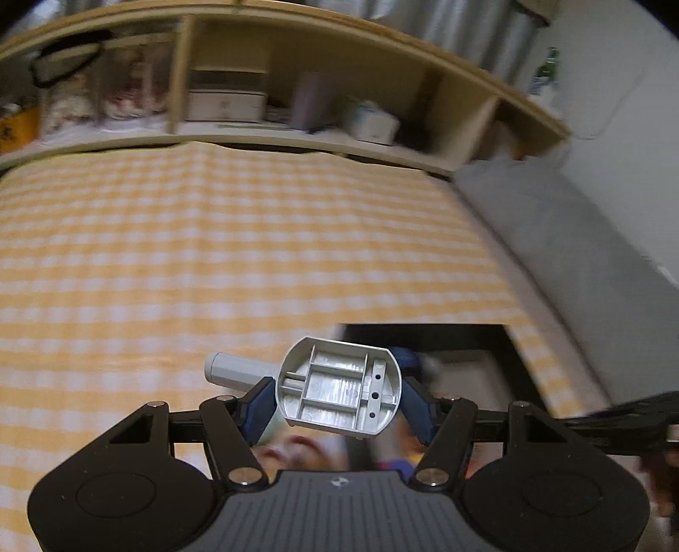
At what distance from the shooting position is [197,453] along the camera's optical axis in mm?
216

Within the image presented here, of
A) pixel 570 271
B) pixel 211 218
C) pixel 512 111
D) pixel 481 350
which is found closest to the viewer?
pixel 481 350

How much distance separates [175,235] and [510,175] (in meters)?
0.682

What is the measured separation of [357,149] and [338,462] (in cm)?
61.3

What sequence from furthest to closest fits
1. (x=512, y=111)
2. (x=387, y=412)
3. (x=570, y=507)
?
(x=512, y=111) → (x=387, y=412) → (x=570, y=507)

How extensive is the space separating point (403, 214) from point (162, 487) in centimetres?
54.2

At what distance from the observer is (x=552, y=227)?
20.00 inches

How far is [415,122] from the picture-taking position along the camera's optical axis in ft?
2.656

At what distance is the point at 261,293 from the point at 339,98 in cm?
65.0

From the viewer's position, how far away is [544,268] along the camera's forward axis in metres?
0.499

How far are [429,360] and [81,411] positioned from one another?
12.59 inches

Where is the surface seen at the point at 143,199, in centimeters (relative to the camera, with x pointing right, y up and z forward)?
(-27.9, 15.7, 37.3)

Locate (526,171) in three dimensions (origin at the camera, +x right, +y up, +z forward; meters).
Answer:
(0.455, 0.331, 0.609)

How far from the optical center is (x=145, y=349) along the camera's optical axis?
0.842 ft

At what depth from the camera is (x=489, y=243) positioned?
22.62 inches

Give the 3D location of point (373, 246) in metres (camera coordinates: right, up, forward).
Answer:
(0.051, 0.089, 0.445)

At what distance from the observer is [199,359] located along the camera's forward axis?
0.271 metres

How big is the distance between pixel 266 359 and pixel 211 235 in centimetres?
18.6

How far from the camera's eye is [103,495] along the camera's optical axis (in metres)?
0.043

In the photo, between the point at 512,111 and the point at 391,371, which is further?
the point at 512,111

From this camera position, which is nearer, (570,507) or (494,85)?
(570,507)

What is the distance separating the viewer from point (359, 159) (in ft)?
2.110

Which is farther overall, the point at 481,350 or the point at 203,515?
the point at 481,350
